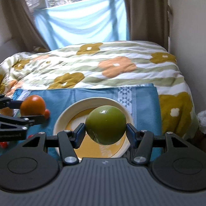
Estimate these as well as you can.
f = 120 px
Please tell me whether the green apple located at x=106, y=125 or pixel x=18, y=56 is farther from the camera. pixel x=18, y=56
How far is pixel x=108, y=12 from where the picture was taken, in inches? 45.7 in
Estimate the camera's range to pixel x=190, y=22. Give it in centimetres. 56.3 cm
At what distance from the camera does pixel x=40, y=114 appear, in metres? 0.195 m
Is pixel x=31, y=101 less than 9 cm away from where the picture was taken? nope
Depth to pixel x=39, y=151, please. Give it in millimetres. 60 mm
